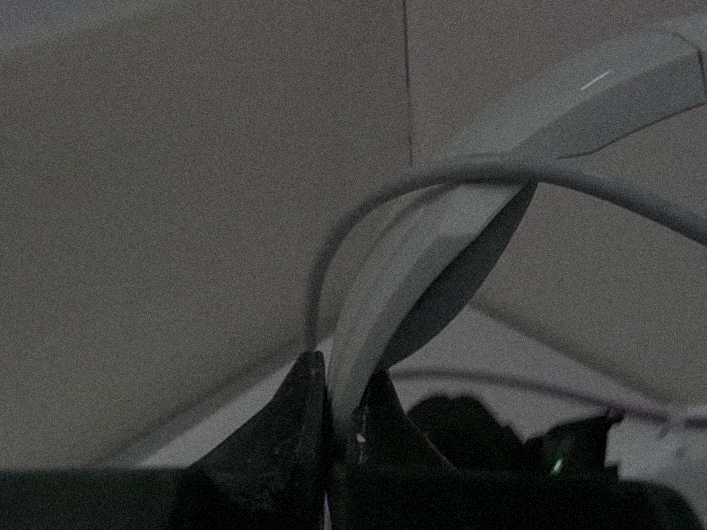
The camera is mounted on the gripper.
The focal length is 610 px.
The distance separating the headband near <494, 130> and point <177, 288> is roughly 74.7 centimeters.
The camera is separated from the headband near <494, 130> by 9.8 centimeters.
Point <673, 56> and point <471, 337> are 90.7 centimeters apart.
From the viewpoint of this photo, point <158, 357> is 82.2 centimeters away.
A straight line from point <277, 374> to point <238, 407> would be 8.3 centimeters long.
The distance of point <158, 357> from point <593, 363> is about 63.7 centimeters.
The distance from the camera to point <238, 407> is 88.1 centimeters.
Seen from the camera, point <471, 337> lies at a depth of 97.3 centimeters.
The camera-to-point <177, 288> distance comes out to 80.0 centimeters.
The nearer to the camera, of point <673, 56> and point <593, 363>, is point <673, 56>.
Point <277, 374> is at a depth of 93.6 centimeters.
